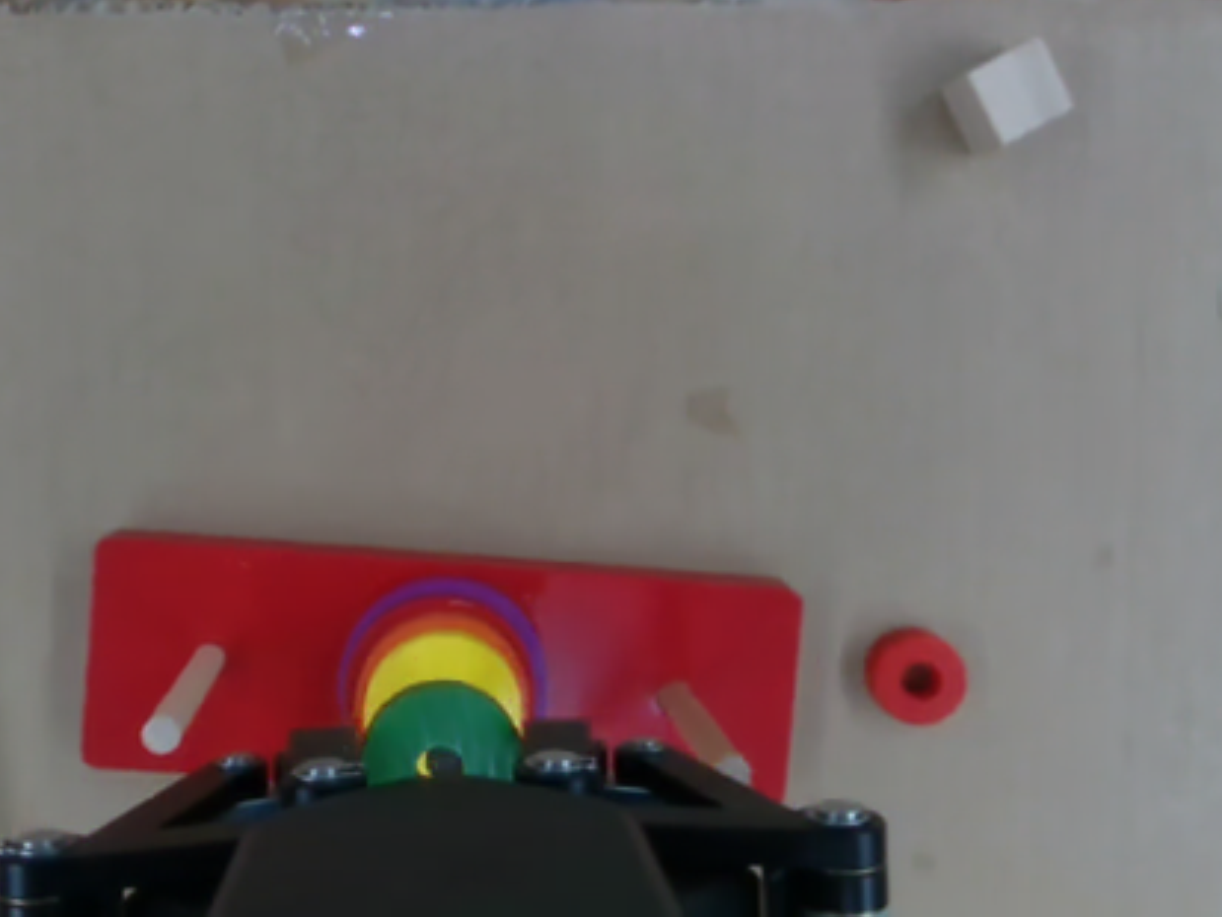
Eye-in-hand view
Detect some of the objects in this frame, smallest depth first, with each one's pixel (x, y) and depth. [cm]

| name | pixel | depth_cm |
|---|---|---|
| purple ring | [474, 593] | 33.5 |
| red peg board | [285, 616] | 33.7 |
| small red ring | [918, 678] | 35.2 |

